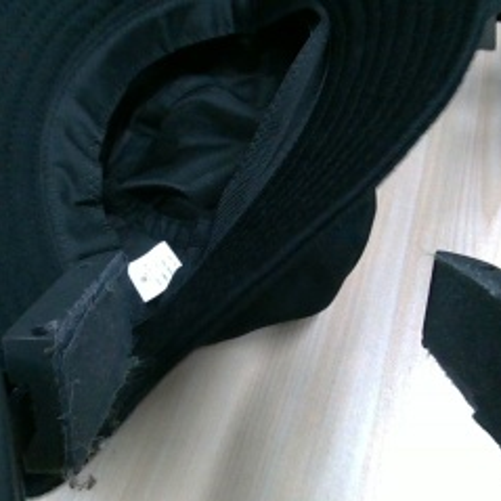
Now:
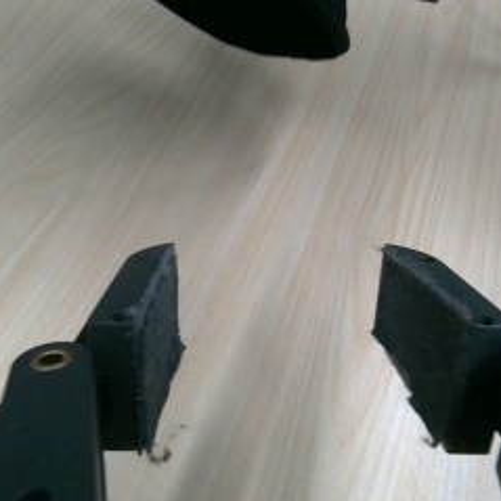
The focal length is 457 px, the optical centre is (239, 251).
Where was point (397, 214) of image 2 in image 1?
hidden
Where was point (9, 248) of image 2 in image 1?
hidden
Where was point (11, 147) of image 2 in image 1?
hidden
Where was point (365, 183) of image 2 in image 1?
hidden
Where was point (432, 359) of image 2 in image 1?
on the gripper
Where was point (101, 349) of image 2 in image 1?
on the gripper
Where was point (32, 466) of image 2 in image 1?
on the gripper
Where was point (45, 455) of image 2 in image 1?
on the gripper
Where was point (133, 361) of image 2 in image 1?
on the gripper
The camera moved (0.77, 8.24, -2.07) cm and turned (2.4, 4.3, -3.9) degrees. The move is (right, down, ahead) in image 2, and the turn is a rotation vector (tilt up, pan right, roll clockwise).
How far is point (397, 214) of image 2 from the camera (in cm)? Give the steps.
In image 1: hidden, so can't triangulate
Depth: about 23.3 cm
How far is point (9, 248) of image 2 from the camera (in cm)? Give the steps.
In image 1: hidden, so can't triangulate
Depth: about 21.2 cm
